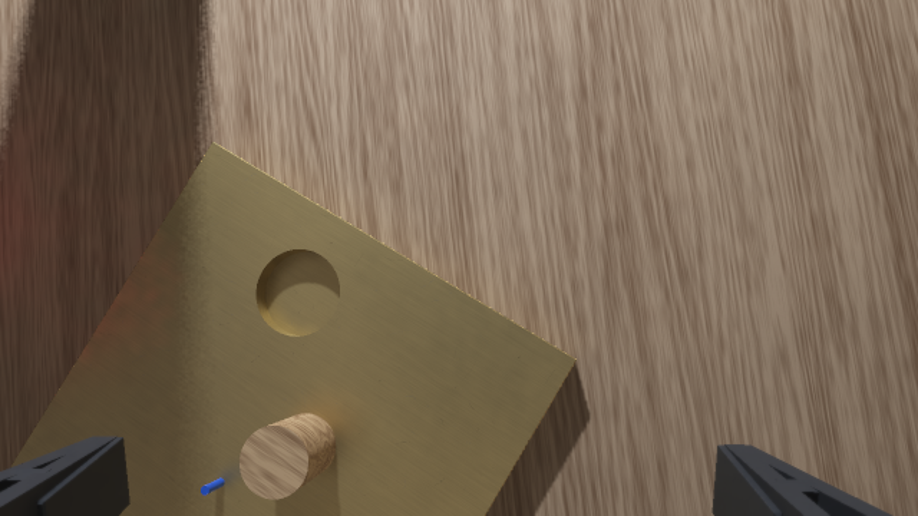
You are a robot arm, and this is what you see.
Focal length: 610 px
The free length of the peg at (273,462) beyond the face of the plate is 37 millimeters.
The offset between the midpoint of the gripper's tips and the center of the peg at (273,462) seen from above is 94 millimeters.
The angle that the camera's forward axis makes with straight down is 9°.
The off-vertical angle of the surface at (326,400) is 90°.
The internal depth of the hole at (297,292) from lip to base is 11 millimeters.
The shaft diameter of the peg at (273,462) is 31 millimeters.
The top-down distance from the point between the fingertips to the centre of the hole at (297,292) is 104 millimeters.
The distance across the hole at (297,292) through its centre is 44 millimeters.
